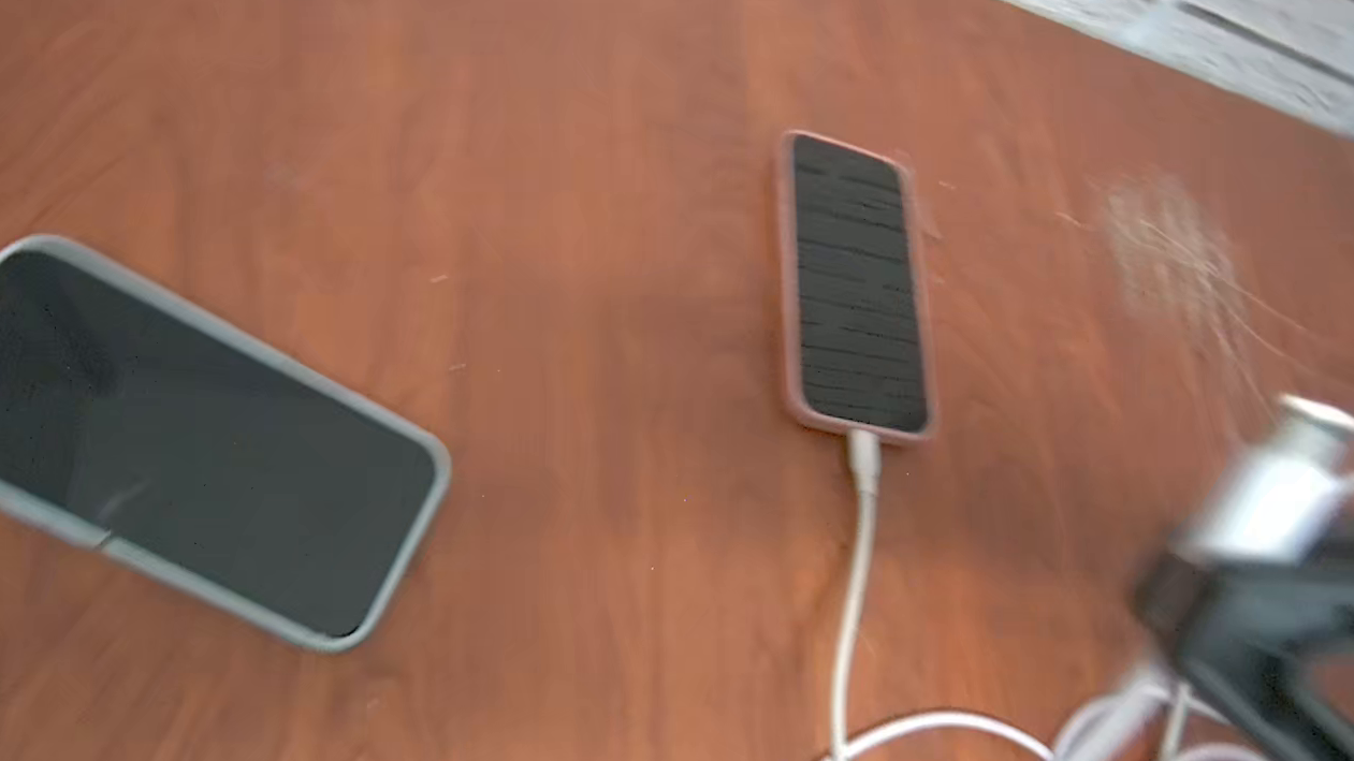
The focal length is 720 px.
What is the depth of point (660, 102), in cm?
34.5
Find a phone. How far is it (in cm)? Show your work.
Position in the image: (87, 401)
Opposite edges: (104, 550), (215, 317)
Apparent size = √((215 − 104)² + (550 − 317)²) = 258 px
Physical size ≈ 7.6 cm
Depth = focal length × physical size ÷ apparent size = 720 × 7.6 ÷ 258 = 21.2 cm
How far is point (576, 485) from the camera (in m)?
0.268
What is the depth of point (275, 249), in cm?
26.0
